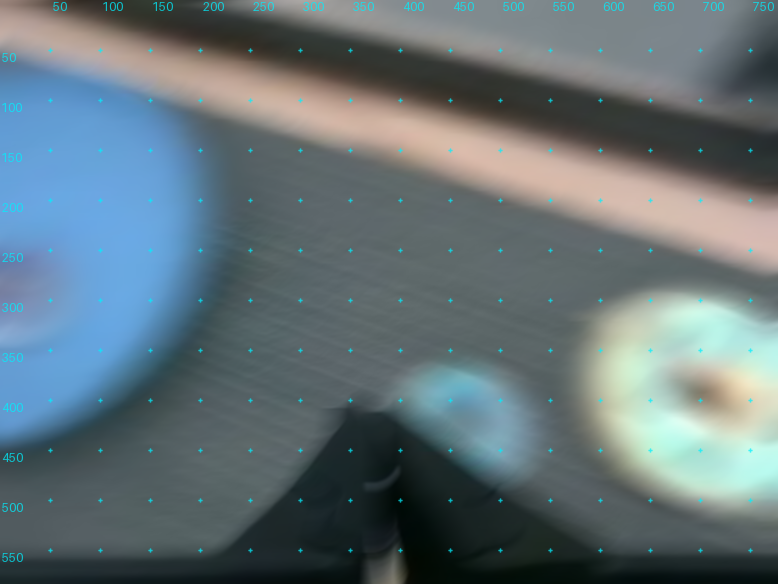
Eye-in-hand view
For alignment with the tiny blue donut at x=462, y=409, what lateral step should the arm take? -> Looks like 51 mm to the right.
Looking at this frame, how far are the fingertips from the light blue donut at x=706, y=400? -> My estimate: 186 mm.
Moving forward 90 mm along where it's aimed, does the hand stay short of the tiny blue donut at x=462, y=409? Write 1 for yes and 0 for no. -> 1
